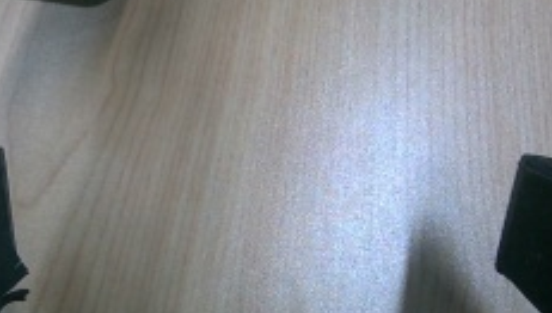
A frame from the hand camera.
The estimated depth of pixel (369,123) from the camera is 0.123 m.
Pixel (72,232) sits 0.104 m from the camera.
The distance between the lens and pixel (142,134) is 0.114 m.
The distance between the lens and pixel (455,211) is 0.118 m.
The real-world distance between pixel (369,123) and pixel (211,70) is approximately 0.039 m.
